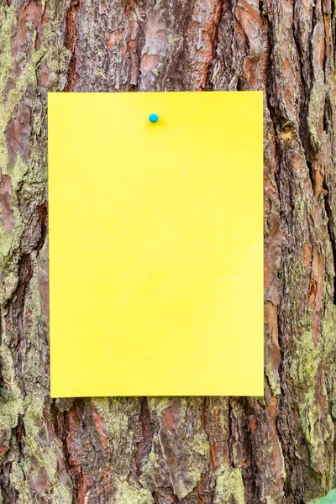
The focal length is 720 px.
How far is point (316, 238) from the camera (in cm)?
74.7
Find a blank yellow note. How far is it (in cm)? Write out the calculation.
Position in the image: (156, 243)
Edge pixels: (154, 94), (159, 394)
Span in the image = sqrt((159 - 154)^2 + (394 - 94)^2) = 300 px
True span ≈ 29.3 cm
Distance from the camera = focal length * true span / span in the image = 720 * 29.3 / 300 = 70.3 cm
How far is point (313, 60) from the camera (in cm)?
73.4
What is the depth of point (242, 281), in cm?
70.7
